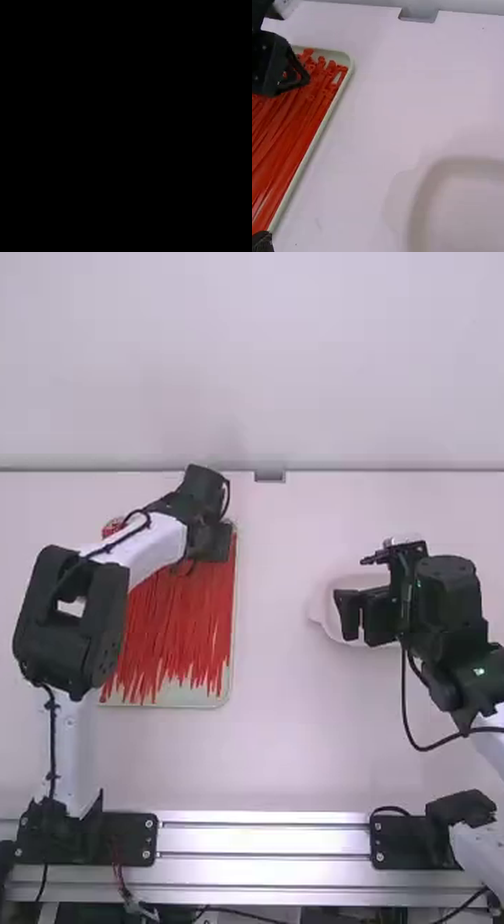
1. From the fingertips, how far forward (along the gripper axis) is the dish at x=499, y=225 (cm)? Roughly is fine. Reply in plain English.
16 centimeters from the fingertips.
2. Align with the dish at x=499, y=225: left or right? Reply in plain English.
The answer is right.
